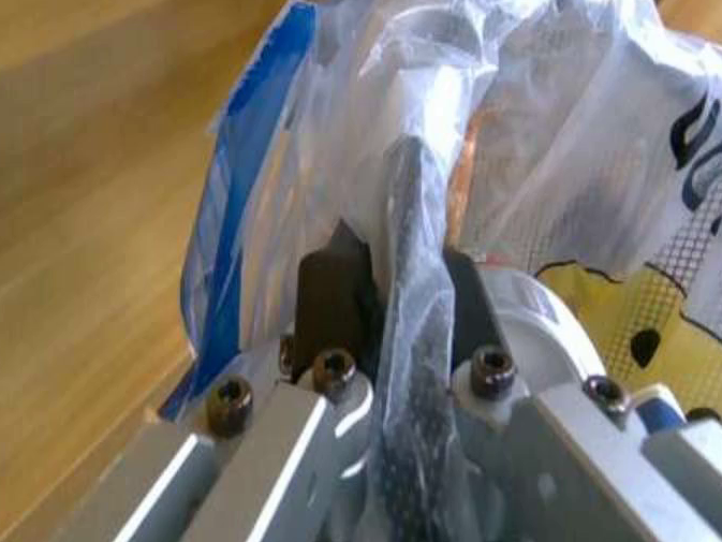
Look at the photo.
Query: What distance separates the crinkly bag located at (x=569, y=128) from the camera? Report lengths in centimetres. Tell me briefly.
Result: 22.1cm or so.
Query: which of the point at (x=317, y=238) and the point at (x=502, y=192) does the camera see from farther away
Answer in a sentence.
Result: It would be the point at (x=502, y=192).
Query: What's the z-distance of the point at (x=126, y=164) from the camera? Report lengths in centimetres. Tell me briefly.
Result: 50.0cm or so.
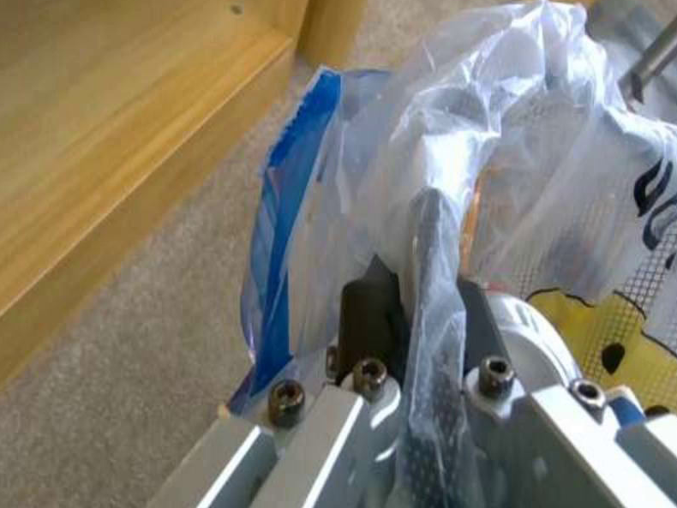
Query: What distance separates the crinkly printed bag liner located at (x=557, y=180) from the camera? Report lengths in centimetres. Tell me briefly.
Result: 21.5cm or so.
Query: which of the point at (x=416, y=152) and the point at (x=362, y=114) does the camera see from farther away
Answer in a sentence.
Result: It would be the point at (x=362, y=114).
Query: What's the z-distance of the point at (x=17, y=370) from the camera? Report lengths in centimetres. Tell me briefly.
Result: 42.0cm or so.
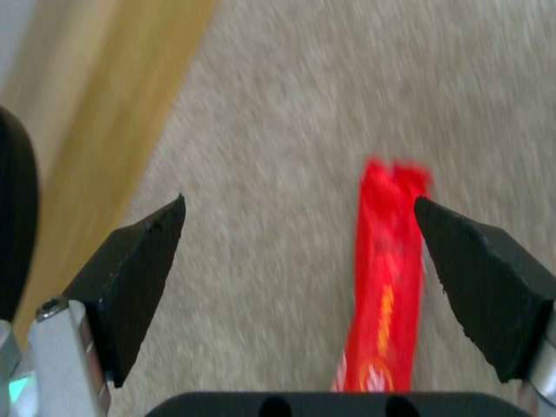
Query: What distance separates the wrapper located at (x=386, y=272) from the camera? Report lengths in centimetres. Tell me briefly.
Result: 16.2cm or so.
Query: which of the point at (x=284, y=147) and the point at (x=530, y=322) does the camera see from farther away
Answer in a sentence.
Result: It would be the point at (x=284, y=147).
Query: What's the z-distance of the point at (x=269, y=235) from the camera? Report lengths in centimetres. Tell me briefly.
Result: 25.5cm or so.
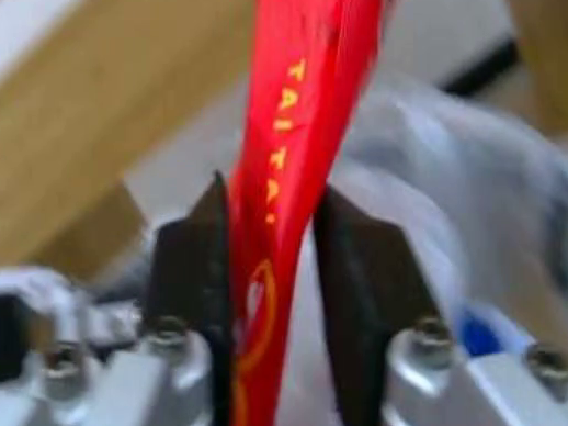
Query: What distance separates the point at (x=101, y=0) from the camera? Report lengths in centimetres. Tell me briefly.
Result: 35.6cm or so.
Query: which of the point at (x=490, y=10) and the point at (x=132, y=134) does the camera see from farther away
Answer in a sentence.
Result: It would be the point at (x=490, y=10).
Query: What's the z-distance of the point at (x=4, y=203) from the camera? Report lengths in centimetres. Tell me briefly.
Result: 39.8cm or so.
